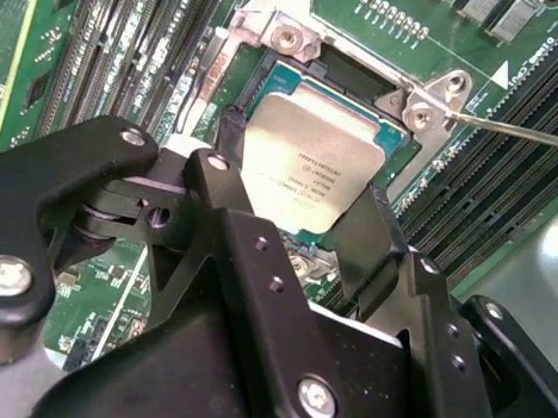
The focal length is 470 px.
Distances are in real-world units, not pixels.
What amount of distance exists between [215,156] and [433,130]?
0.239ft

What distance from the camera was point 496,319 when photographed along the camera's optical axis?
11.8cm

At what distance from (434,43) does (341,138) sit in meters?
0.04

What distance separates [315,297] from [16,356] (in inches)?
5.54

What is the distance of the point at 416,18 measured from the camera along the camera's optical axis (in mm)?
130

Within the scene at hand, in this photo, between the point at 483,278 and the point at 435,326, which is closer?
the point at 435,326

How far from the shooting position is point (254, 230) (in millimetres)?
88

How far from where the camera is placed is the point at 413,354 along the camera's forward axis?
0.09 metres

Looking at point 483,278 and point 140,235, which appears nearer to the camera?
point 140,235

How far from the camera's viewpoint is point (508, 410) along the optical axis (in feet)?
0.35

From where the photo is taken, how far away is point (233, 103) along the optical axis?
14.2 cm

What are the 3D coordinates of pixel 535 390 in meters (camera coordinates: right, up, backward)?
(0.055, -0.039, -0.103)

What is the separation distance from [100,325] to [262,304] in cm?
15.5

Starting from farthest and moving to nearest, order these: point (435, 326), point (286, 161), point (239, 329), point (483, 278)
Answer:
point (483, 278)
point (286, 161)
point (435, 326)
point (239, 329)

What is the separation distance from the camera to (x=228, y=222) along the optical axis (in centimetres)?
8.7

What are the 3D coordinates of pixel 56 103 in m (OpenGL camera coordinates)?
(-0.067, 0.032, -0.139)

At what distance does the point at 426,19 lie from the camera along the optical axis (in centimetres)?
13.0

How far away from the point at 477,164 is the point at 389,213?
0.04m

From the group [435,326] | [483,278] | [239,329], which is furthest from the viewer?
[483,278]

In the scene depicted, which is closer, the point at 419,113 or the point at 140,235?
the point at 140,235

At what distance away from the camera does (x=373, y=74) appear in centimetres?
13.8

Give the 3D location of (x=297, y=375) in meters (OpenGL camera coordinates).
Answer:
(0.002, -0.023, -0.065)

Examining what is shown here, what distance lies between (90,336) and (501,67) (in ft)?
0.63
